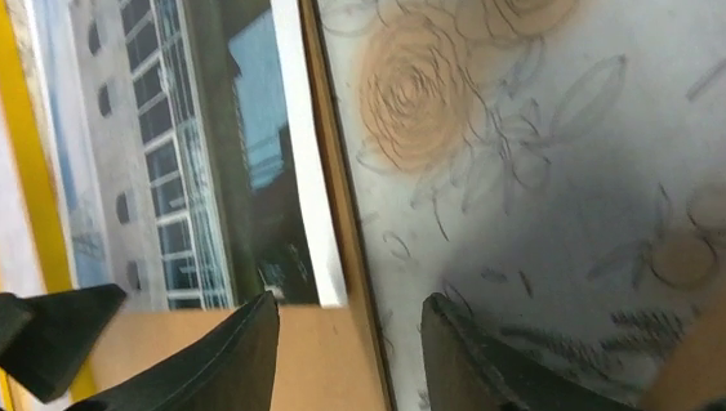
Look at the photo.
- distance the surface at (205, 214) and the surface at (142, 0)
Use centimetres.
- Just about 10.7 centimetres.
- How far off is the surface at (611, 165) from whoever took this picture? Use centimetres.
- It's about 11.3 centimetres away.
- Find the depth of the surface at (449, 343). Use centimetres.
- Looks like 10.8 centimetres.
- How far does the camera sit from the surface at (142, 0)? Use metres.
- It's 0.259 metres away.
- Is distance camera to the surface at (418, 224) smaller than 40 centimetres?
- yes
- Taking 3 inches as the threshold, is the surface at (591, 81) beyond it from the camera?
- yes
